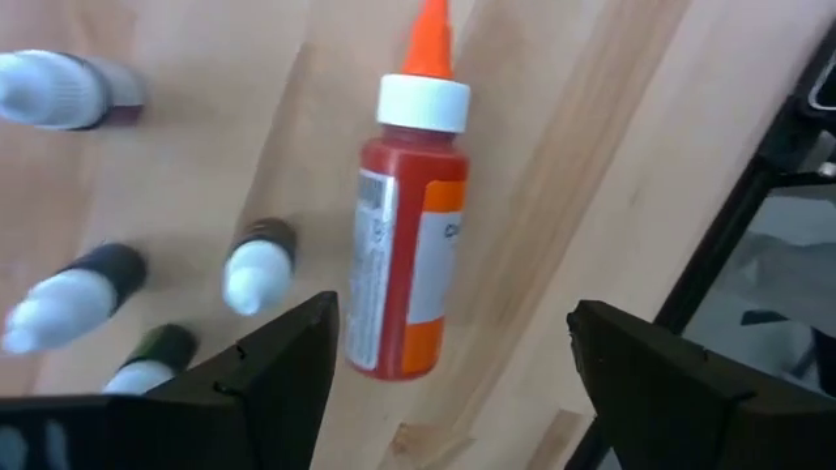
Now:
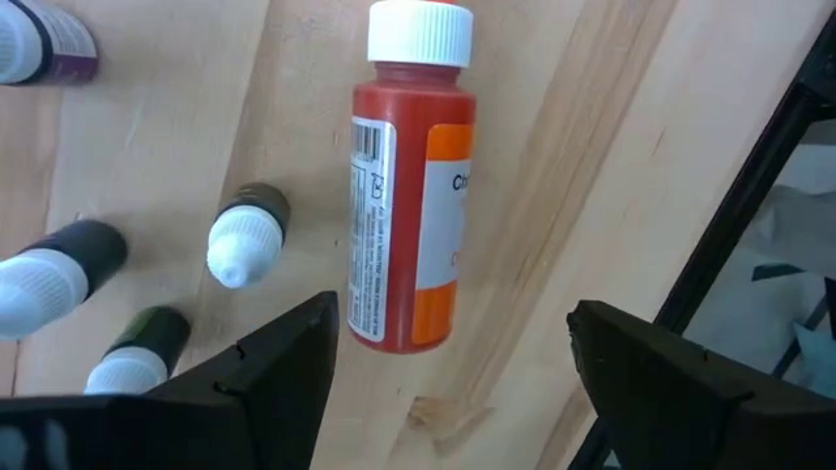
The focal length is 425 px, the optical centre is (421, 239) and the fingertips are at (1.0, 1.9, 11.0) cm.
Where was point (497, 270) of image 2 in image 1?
[482, 311]
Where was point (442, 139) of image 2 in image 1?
[437, 193]
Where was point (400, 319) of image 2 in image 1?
[391, 349]
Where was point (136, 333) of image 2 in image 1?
[148, 349]
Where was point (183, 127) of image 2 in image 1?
[209, 167]
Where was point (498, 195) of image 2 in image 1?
[486, 240]
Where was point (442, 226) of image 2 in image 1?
[433, 269]
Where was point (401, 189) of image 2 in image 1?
[399, 235]
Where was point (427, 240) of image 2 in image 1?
[420, 280]
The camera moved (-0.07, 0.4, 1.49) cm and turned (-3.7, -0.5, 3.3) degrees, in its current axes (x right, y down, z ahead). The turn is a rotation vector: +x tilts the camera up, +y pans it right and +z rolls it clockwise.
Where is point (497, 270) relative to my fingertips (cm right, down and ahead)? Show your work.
Same point in image 1: (482, 311)
Lens distortion: small
Corrected for the turn = (482, 311) rotated by (3.7, 0.5, -3.3) degrees = (488, 279)
Parallax in x = 488 − 497 = -9 px, too small to triangulate
Depth by eye ≈ 16.3 cm
Right of the camera = (x − centre x) × depth ÷ focal length = (497 − 421) × 16.3 ÷ 425 = 2.9 cm
Down from the camera = (y − centre y) × depth ÷ focal length = (270 − 239) × 16.3 ÷ 425 = 1.2 cm
Offset = (right, down, depth) − fingertips = (2.9, 1.2, 16.3) − (1.0, 1.9, 11.0) = (1.9, -0.7, 5.3) cm
Between the fingers? no
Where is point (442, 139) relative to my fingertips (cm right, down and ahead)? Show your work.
Same point in image 1: (437, 193)
Lens distortion: small
Corrected for the turn = (437, 193) rotated by (3.7, 0.5, -3.3) degrees = (437, 164)
Parallax in y = 164 − 139 = 25 px
Pixels from centre = 164 − 239 = -75 px
Depth = (focal length × move down − pixels from centre × move ahead) ÷ parallax = (425 × 0.4 − (-75) × 1.49) ÷ 25 = (170 − (-111.75)) ÷ 25 = 281.75 ÷ 25 = 11.3 cm
Right of the camera = (x − centre x) × depth ÷ focal length = (442 − 421) × 11.3 ÷ 425 = 0.6 cm
Down from the camera = (y − centre y) × depth ÷ focal length = (139 − 239) × 11.3 ÷ 425 = -2.7 cm
Offset = (right, down, depth) − fingertips = (0.6, -2.7, 11.3) − (1.0, 1.9, 11.0) = (-0.4, -4.6, 0.3) cm
Between the fingers? no
